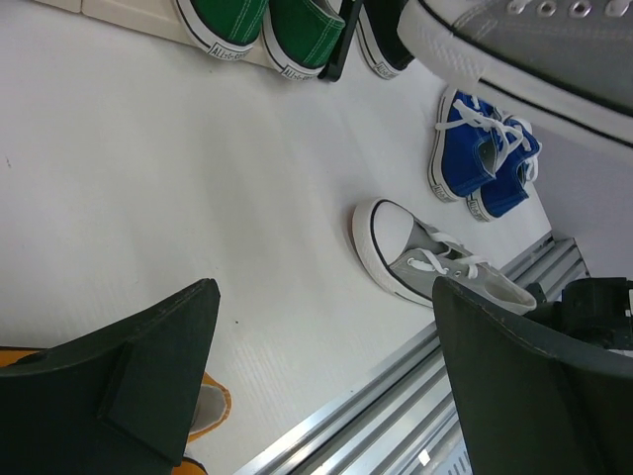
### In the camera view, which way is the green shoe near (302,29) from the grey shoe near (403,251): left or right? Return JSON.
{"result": "left"}

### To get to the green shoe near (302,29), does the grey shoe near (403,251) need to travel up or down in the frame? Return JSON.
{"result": "up"}

